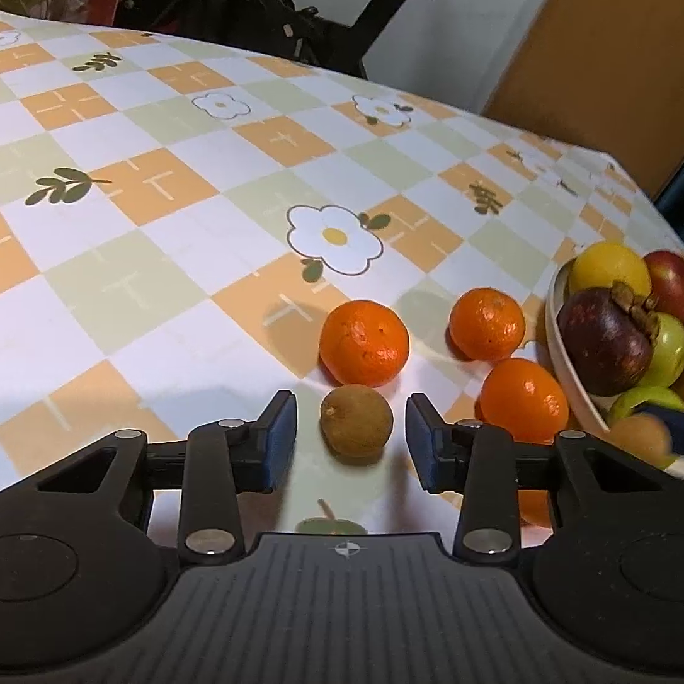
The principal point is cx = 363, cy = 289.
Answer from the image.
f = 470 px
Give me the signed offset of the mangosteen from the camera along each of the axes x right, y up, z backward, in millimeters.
(123, -19, -201)
